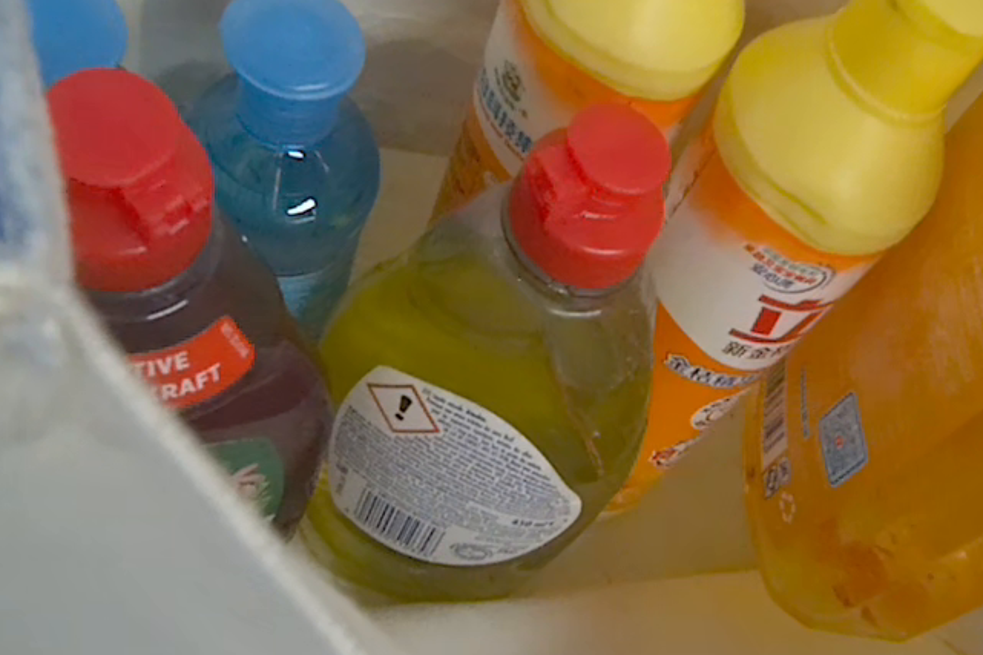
If the arm slides the orange dish soap bottle located at 816,160 to the right in the image, does that move it toward or away from the red cap located at 591,190?
[A] toward
[B] away from
Answer: [B]
If a box is put right beside the orange dish soap bottle located at 816,160 on its right-hand side in the picture, is it horizontally closer to the red cap located at 591,190 than the orange dish soap bottle located at 816,160 is?
[A] no
[B] yes
Answer: [A]
